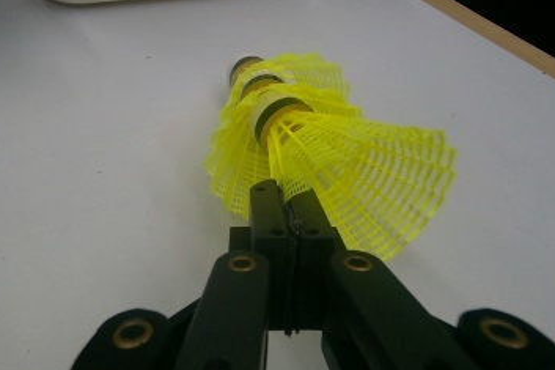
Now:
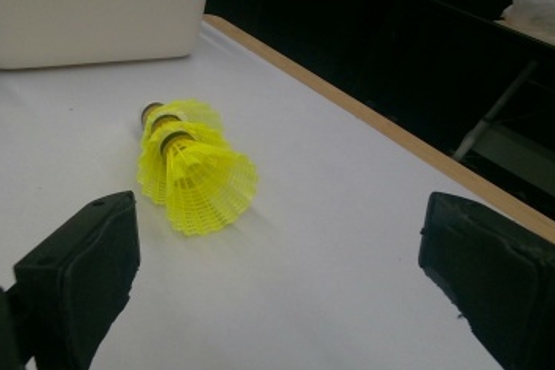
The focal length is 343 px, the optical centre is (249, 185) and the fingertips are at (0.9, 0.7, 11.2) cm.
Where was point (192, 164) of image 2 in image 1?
[318, 154]
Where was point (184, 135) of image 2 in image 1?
[296, 105]
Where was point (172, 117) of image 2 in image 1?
[273, 78]
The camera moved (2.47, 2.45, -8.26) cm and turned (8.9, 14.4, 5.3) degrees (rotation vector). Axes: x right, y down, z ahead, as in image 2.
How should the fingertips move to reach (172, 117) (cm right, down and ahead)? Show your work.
In image 1: (273, 78)
Lens distortion: small
With the camera's turn undone = (273, 78) rotated by (-8.9, -14.4, -5.3) degrees = (179, 135)
Parallax in y = 135 - 117 = 18 px
Pixels from centre = 135 - 185 = -50 px
Depth = (focal length * move down - pixels from centre * move ahead) / parallax = (343 * 2.45 - (-50) * (-8.26)) / 18 = (840.35 - 413) / 18 = 427.35 / 18 = 23.7 cm
Right of the camera = (x - centre x) * depth / focal length = (172 - 249) * 23.7 / 343 = -5.3 cm
Down from the camera = (y - centre y) * depth / focal length = (117 - 185) * 23.7 / 343 = -4.7 cm
Offset = (right, down, depth) - fingertips = (-5.3, -4.7, 23.7) - (0.9, 0.7, 11.2) = (-6.2, -5.4, 12.5) cm
If I closed now, would that point be between the fingertips? no
